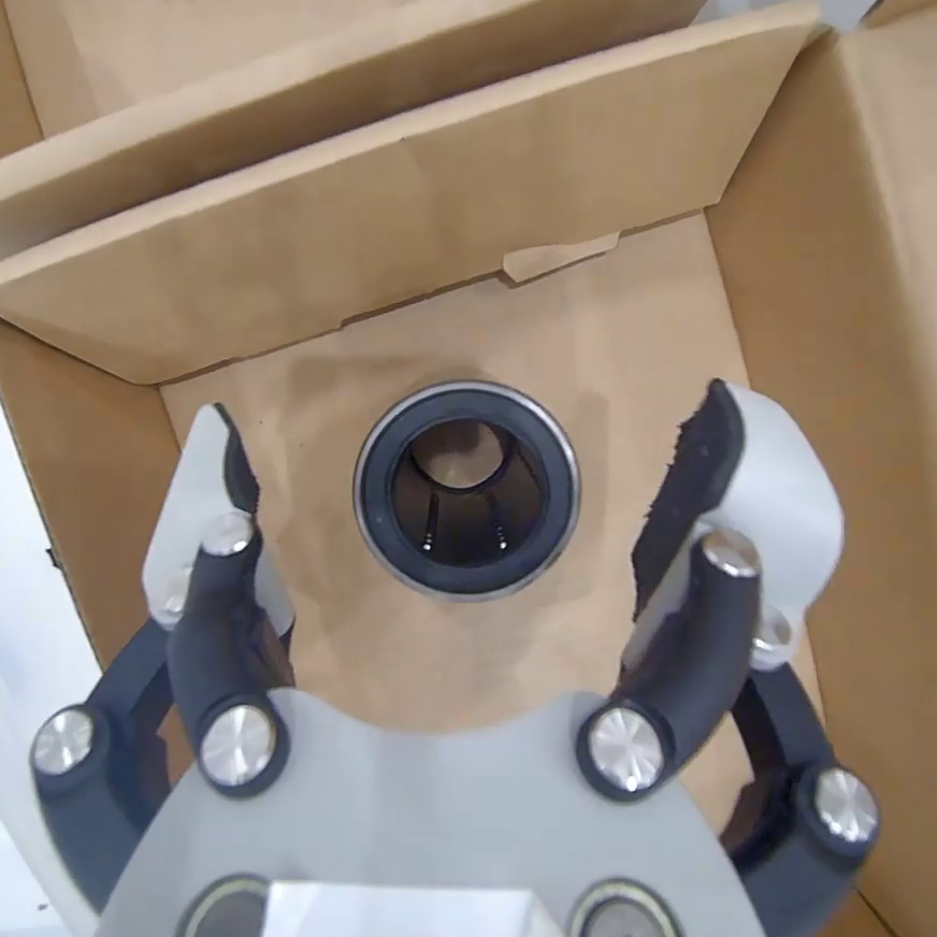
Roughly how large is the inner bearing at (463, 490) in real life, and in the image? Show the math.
Actual size ~ 4.9 cm
Edge pixels: (355, 496), (578, 485)
Size in the image = sqrt((578 - 355)**2 + (496 - 485)**2) = 223 px
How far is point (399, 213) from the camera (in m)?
0.131
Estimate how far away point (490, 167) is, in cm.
12.5
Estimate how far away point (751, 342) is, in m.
0.169
